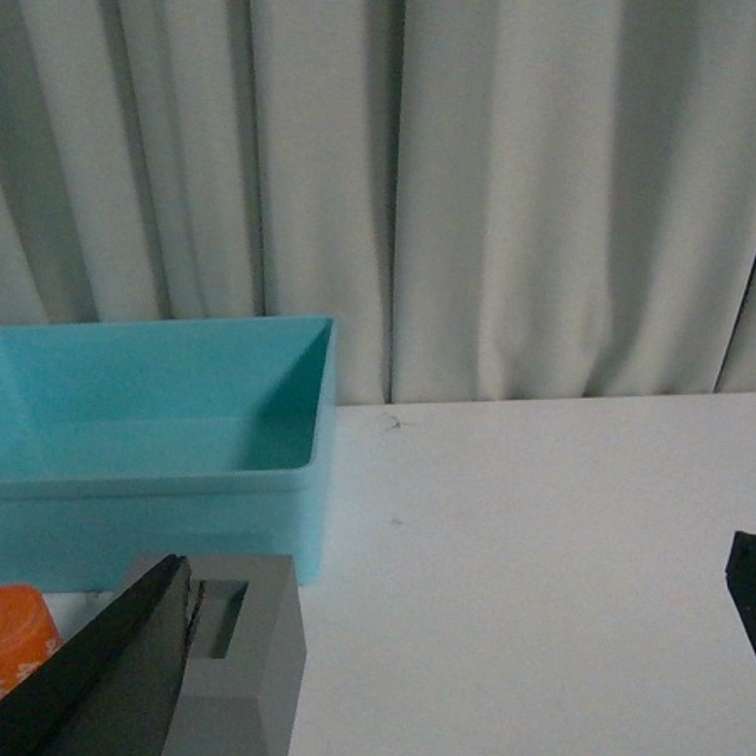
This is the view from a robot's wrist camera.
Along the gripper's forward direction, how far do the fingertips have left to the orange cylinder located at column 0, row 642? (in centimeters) 14.3 centimeters.
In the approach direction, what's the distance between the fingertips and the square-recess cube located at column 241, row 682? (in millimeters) 120 millimeters.
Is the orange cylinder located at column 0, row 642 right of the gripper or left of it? Left.
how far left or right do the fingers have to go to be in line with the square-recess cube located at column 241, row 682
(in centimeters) 7.0 centimeters left.
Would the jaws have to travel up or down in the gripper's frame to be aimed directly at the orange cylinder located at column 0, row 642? Down.
